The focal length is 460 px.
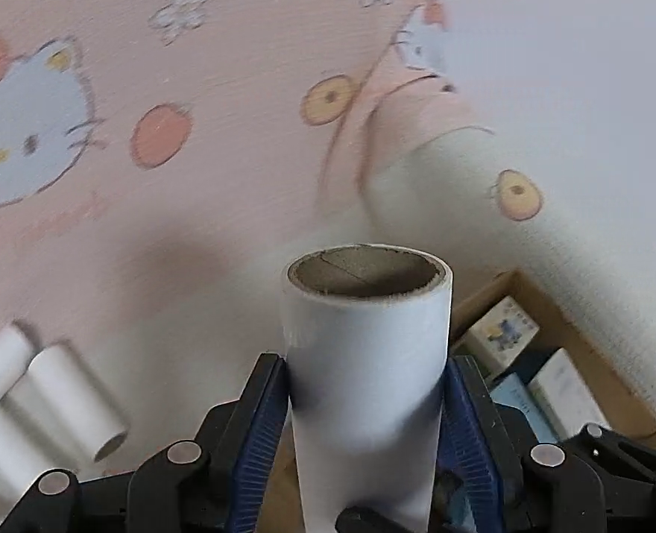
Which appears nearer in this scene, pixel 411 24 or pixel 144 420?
pixel 144 420

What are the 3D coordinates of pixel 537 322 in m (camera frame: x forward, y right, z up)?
(0.415, 0.204, -0.057)

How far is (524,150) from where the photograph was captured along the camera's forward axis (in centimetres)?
46.6

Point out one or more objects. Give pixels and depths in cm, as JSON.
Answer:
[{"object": "pink printed cloth", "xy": [85, 52], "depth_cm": 32.5}]

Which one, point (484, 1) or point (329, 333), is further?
point (484, 1)

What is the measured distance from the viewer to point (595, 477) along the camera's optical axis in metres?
0.064

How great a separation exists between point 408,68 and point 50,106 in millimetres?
398

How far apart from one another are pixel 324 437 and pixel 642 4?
1.824 feet

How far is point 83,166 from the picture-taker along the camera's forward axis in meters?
0.386

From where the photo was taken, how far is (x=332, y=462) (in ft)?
0.384

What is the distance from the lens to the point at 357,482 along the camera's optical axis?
0.383ft

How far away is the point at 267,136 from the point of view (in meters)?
0.515

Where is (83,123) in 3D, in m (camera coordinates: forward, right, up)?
(0.364, -0.228, 0.127)

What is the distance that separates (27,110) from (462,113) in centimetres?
45.0

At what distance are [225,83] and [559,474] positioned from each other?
465 millimetres

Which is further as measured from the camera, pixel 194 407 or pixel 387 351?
pixel 194 407

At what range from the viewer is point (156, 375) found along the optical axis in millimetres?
418

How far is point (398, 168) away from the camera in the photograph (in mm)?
525
